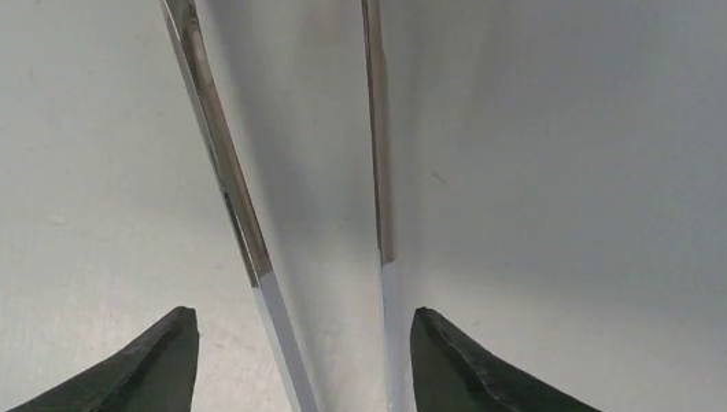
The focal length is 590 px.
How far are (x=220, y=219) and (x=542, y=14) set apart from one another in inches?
4.72

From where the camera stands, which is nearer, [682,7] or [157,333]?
[157,333]

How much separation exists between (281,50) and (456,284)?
0.095 metres

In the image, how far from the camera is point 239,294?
20.1 cm

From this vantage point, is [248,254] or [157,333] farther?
[248,254]

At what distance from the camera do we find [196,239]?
0.199 metres

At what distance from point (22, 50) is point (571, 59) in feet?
0.580

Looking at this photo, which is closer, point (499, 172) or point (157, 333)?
point (157, 333)

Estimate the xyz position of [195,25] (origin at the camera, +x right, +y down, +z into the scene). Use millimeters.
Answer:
(-54, -58, 190)

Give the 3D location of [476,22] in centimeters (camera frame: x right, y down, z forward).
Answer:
(3.4, -5.5, 18.8)

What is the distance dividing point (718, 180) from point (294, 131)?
0.437 ft

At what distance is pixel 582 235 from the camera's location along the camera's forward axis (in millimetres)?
196

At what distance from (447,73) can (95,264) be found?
0.136 meters

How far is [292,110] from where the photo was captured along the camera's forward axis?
19.3 cm

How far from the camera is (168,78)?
0.630 ft

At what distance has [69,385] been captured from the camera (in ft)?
0.291

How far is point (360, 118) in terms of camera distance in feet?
0.632

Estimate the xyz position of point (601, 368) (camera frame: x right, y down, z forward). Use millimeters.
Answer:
(79, 55, 202)

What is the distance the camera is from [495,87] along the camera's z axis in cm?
19.1

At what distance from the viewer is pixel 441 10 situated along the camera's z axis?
0.617ft

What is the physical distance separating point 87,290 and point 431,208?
0.407 feet
